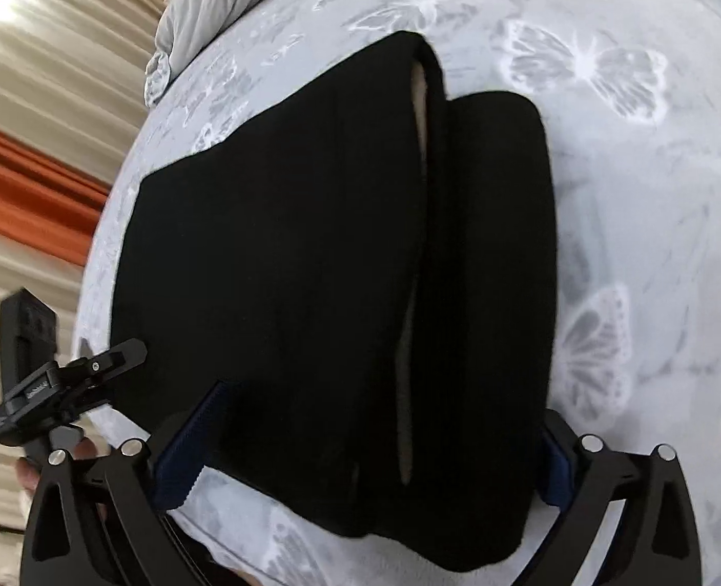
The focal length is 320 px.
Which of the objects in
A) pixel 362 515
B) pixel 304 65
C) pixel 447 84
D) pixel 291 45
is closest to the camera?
pixel 362 515

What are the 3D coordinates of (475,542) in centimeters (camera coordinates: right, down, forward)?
(4.0, 8.7, 7.8)

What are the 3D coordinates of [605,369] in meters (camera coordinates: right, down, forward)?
(0.086, 0.027, 0.084)

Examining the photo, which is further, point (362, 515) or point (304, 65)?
point (304, 65)

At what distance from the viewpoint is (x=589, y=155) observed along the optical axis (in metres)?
0.103

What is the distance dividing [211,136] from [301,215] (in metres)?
0.283

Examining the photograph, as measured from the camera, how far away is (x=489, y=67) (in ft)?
0.459

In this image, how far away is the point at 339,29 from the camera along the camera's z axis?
244 mm

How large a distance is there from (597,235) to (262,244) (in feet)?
0.491

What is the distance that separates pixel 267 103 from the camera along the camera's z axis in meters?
0.259

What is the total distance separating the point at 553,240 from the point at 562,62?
12.5 centimetres

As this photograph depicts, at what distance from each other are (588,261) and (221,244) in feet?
0.588

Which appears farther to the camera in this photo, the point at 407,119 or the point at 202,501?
the point at 202,501

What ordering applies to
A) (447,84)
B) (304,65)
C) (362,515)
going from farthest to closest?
(304,65) → (447,84) → (362,515)

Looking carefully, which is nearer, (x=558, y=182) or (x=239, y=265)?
(x=558, y=182)

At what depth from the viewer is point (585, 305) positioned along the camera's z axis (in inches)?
3.69

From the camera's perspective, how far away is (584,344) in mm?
91

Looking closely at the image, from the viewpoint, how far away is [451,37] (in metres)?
0.162

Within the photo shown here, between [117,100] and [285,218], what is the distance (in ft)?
6.307

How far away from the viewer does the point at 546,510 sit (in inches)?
3.12

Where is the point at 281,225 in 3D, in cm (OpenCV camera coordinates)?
(-3.7, -3.2, 14.3)

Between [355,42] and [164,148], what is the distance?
0.410 metres

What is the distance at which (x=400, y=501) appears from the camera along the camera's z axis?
0.096 m
